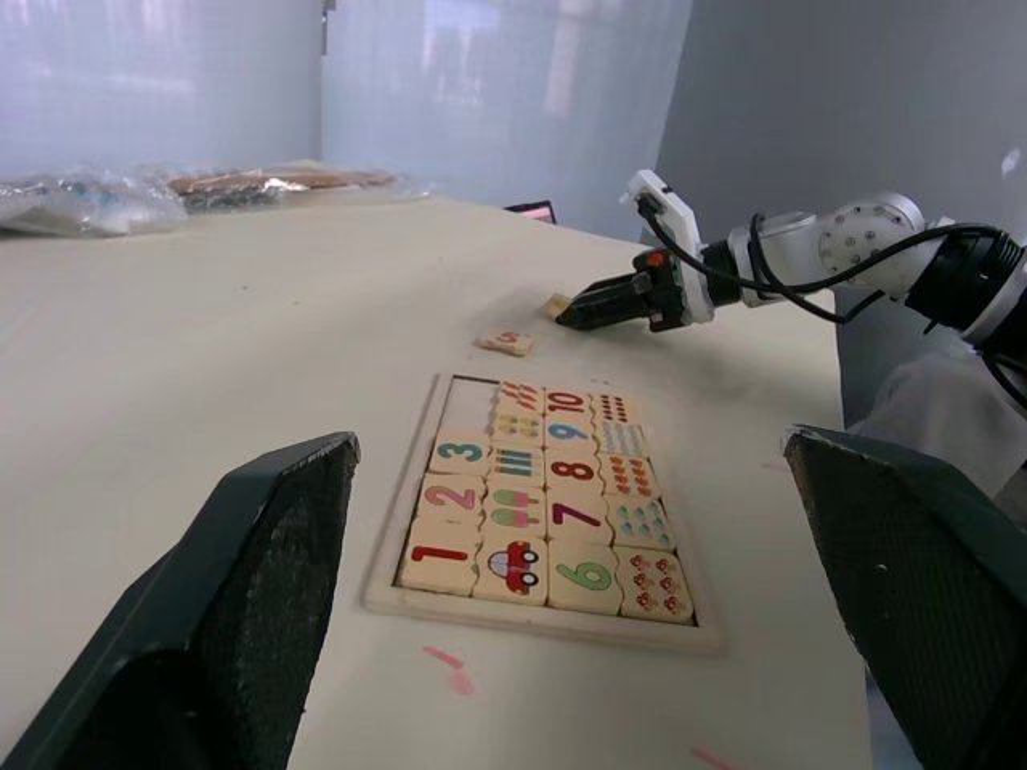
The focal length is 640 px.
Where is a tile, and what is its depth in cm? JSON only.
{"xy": [583, 568], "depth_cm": 24.8}
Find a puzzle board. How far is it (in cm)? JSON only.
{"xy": [533, 522], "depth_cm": 27.0}
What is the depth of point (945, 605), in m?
0.066
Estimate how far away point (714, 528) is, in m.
0.292
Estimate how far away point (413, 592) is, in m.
0.224
